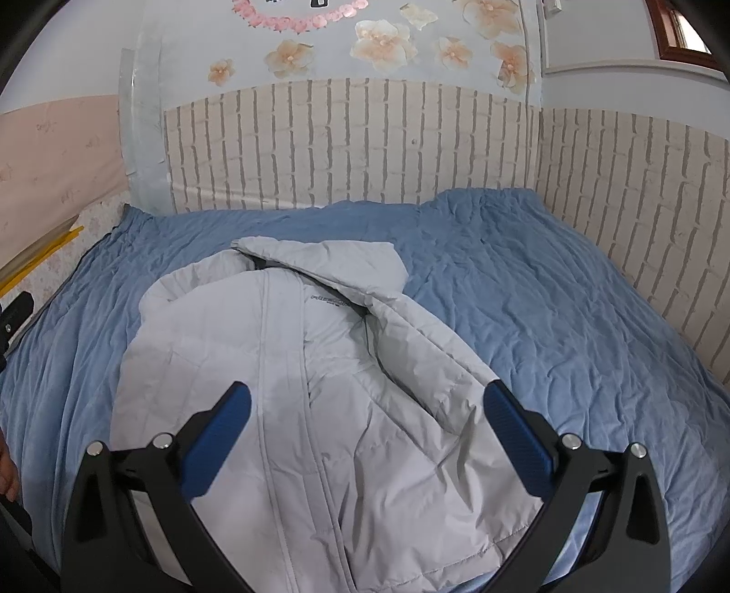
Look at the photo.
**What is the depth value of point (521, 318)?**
52.0 cm.

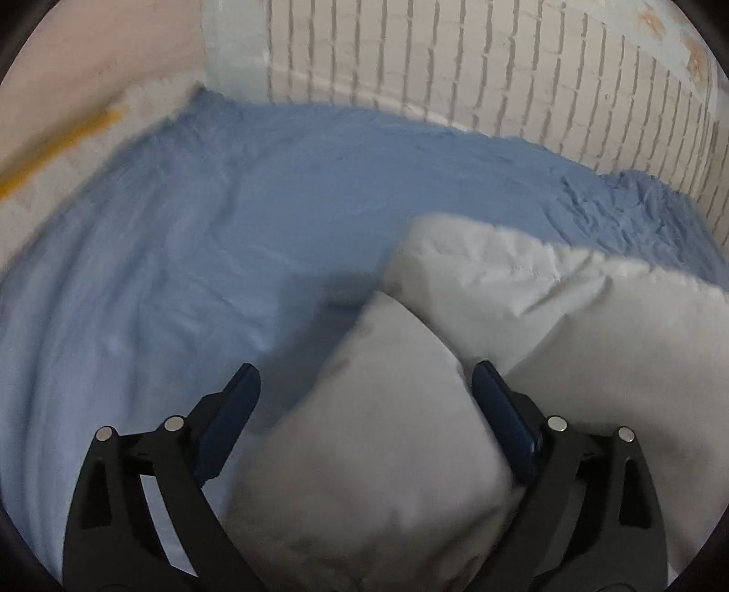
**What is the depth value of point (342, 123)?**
66.3 cm.

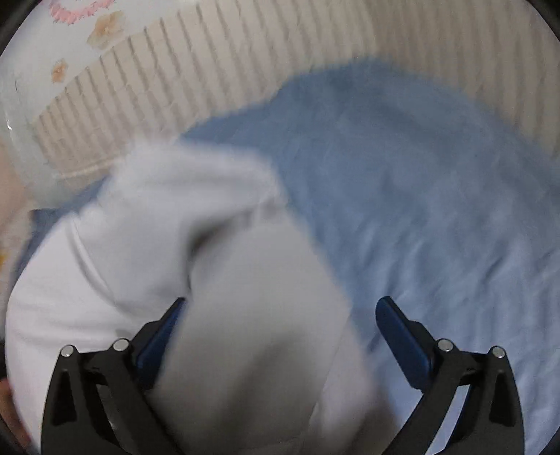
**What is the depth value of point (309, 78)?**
74.2 cm.

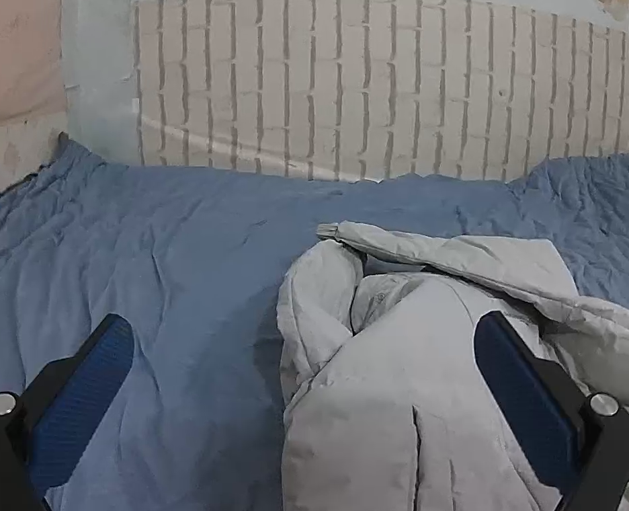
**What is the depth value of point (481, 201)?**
103.1 cm.

